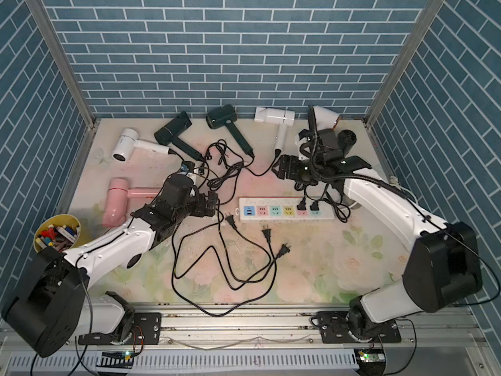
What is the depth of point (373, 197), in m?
0.547
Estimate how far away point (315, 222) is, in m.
0.931
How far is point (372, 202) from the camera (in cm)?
55.2
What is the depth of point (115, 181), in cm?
97.9
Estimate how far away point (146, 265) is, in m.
0.856
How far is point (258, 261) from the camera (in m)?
0.865
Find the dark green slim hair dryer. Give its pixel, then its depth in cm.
(168, 135), 111.8 cm
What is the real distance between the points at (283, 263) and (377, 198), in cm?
42.1
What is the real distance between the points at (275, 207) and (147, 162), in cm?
49.7
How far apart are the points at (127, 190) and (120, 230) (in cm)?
42.5
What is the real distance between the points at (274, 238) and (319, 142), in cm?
38.2
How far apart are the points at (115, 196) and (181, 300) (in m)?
0.378
